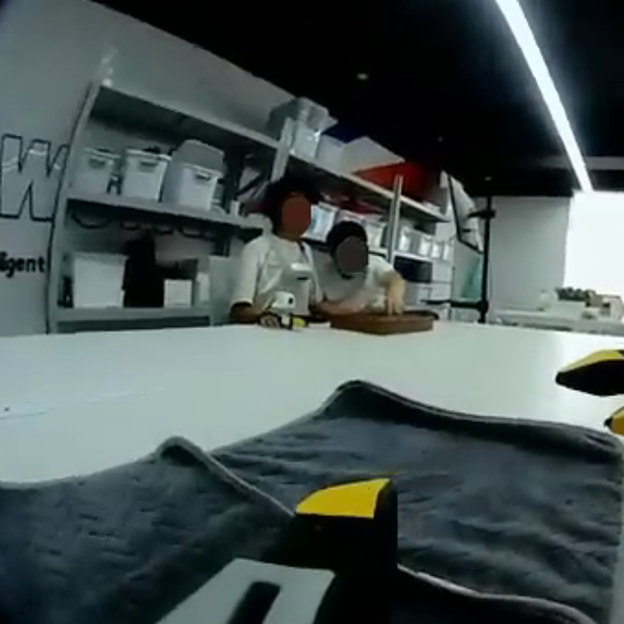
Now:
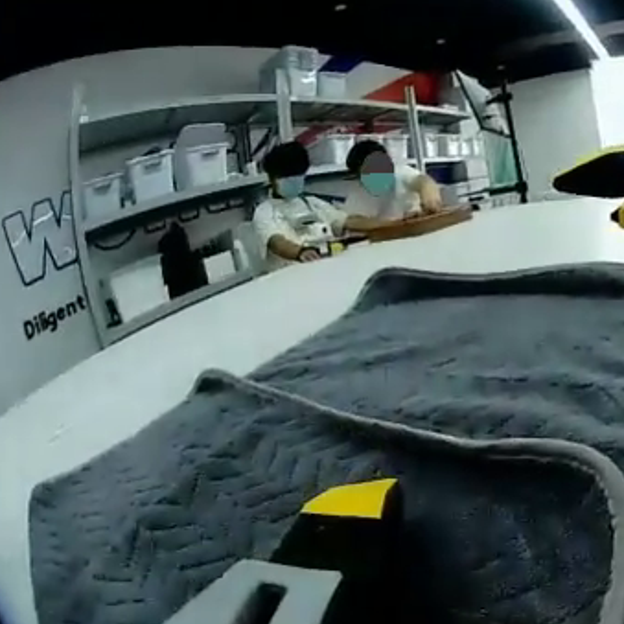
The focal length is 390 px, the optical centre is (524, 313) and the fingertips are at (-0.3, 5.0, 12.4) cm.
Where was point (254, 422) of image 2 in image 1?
[231, 517]
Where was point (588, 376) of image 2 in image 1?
[554, 538]
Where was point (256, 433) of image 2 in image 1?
[235, 530]
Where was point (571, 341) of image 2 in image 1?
[538, 500]
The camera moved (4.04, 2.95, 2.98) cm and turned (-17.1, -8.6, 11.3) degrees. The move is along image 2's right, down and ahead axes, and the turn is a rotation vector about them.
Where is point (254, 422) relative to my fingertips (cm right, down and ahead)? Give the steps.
Same point in image 1: (231, 517)
Lens distortion: significant, but it mostly cancels in the depth
With the camera's turn undone = (231, 517) rotated by (17.1, 8.6, -11.3) degrees = (365, 413)
Shift in x = 365 − 254 = 111 px
Pixels from centre = 365 − 524 = -159 px
Depth = (focal length × move right − pixels from centre × move ahead) ÷ shift = (390 × 4.04 − (-159) × 2.98) ÷ 111 = (1575.6 − (-473.82)) ÷ 111 = 2049.42 ÷ 111 = 18.5 cm
Right of the camera ≈ -16.1 cm
Down from the camera ≈ 6.5 cm
From the fingertips = (right, down, depth) − fingertips = (-16.1, 6.5, 18.5) − (-0.3, 5.0, 12.4) = (-15.8, 1.5, 6.1) cm
Between the fingers? no
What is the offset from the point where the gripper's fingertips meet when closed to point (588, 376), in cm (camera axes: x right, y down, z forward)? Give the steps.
Same point in image 1: (554, 538)
Lens distortion: too large to triangulate
Depth by eye ≈ 21.8 cm
Right of the camera = (x − centre x) × depth ÷ focal length = (588 − 524) × 21.8 ÷ 390 = 3.6 cm
Down from the camera = (y − centre y) × depth ÷ focal length = (376 − 313) × 21.8 ÷ 390 = 3.5 cm
From the fingertips = (right, down, depth) − fingertips = (3.6, 3.5, 21.8) − (-0.3, 5.0, 12.4) = (3.9, -1.5, 9.4) cm
Between the fingers? no
